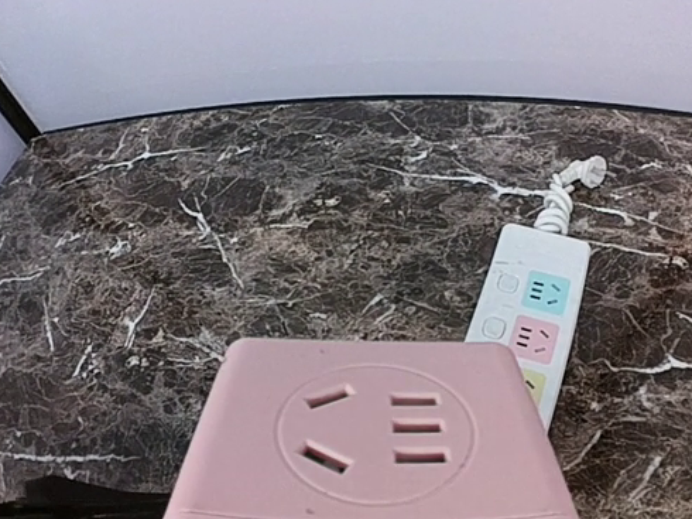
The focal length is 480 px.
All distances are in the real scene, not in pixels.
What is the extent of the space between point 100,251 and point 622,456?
0.578m

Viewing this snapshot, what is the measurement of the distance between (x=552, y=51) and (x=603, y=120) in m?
0.100

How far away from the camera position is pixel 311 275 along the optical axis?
0.450 metres

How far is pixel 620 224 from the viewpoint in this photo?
407mm

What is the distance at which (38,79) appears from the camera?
2.288 feet

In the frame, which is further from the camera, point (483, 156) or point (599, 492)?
point (483, 156)

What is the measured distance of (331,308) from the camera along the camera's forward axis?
42.3 centimetres

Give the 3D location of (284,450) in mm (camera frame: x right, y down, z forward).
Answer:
(-9, 28, 68)

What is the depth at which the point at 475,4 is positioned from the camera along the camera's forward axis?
475 mm

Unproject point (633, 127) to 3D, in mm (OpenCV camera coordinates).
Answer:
(326, -154, 474)

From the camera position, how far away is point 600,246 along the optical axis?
0.399 meters

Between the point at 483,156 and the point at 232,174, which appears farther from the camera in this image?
the point at 232,174

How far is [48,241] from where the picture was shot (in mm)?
579

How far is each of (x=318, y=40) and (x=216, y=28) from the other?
13.8 centimetres

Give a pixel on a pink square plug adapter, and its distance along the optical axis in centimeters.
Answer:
(380, 480), 6.3 centimeters

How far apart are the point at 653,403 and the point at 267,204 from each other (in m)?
0.417

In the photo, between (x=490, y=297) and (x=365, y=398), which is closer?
(x=365, y=398)

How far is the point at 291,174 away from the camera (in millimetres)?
535
